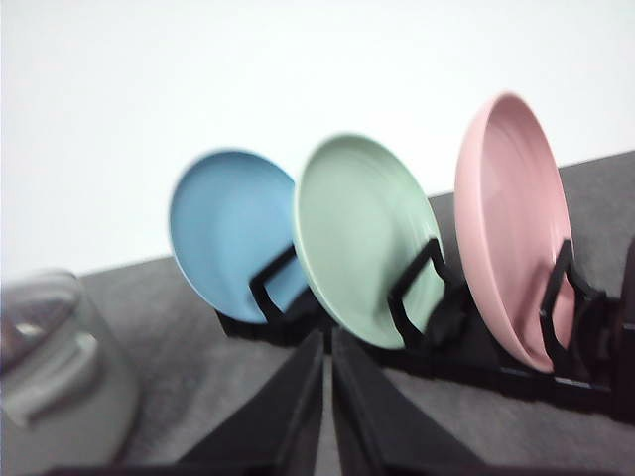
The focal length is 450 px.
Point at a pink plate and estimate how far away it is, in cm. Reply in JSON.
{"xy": [510, 203], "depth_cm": 37.4}
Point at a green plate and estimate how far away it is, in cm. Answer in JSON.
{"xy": [364, 220], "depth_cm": 44.3}
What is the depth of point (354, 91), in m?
0.685
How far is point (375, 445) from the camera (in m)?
0.070
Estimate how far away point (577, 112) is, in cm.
65.1
